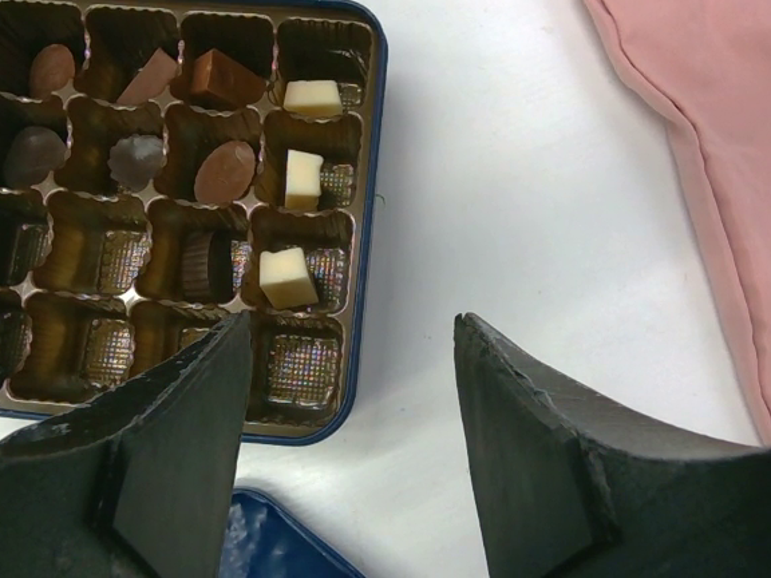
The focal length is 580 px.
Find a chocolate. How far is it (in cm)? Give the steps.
Position in the image: (228, 86)
Edge pixels: (211, 107), (237, 63)
Size in pixels = √((237 - 211)² + (107 - 63)²) = 51 px
Real size ≈ 2.4 cm
Distance = focal length × real size / size in pixels = 580 × 2.4 / 51 = 27.3 cm
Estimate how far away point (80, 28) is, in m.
0.264
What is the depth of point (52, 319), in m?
0.248
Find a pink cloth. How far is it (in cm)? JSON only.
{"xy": [763, 28], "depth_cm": 27.5}
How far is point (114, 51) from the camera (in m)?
0.270
